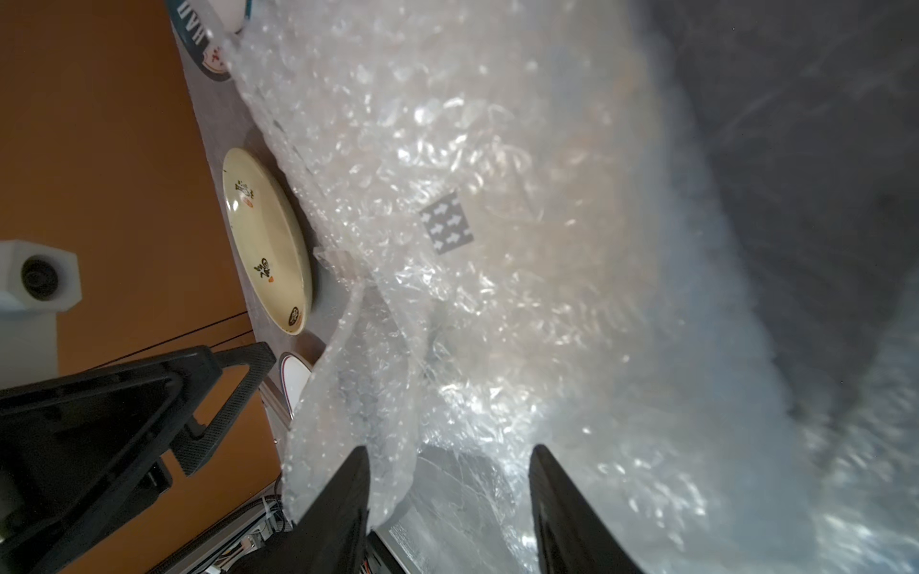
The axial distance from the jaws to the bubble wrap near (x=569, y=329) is 36 millimetres.
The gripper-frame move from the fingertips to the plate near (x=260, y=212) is 182 millimetres to the left, 7 millimetres up and 236 millimetres forward.
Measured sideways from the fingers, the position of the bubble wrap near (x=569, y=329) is 43 millimetres to the right.
